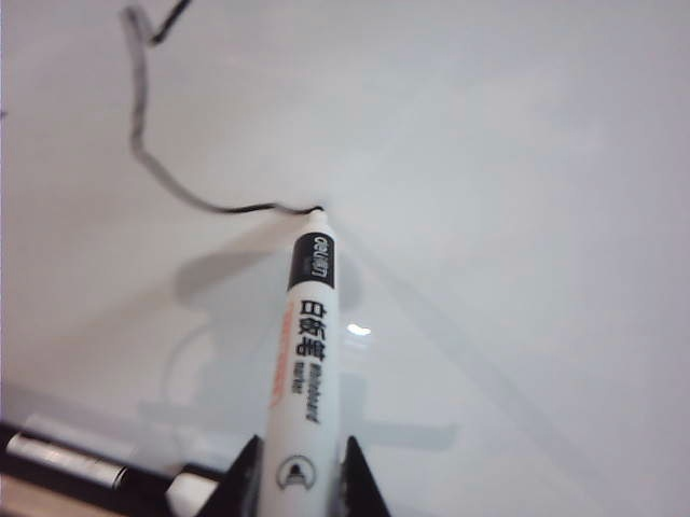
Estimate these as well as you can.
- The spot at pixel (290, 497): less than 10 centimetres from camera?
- Yes
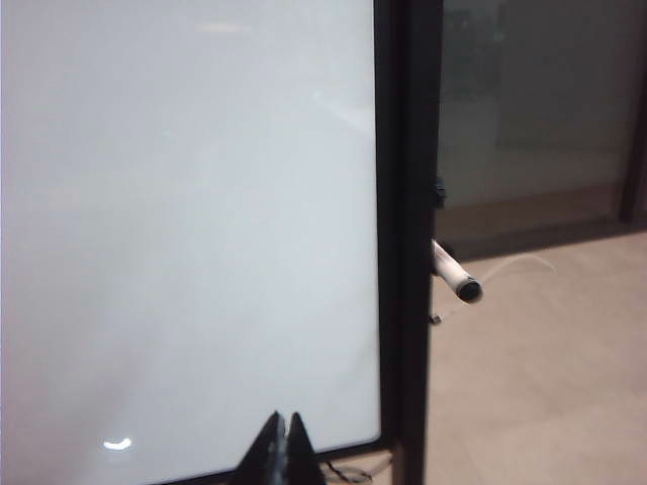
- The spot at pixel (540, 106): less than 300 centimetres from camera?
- Yes
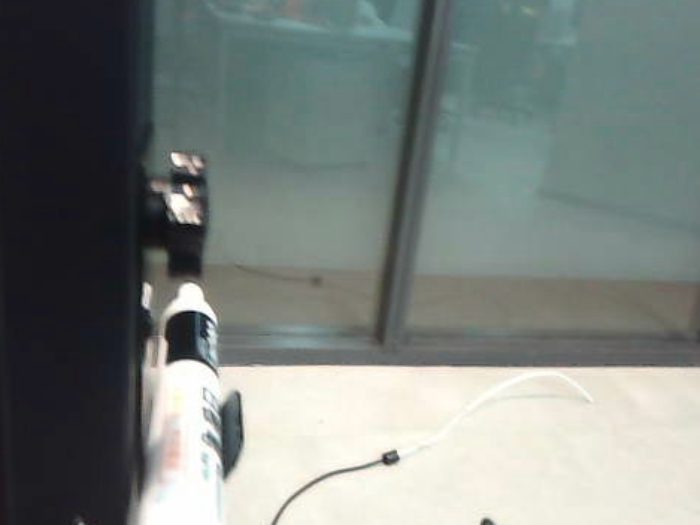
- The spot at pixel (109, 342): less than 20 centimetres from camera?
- Yes
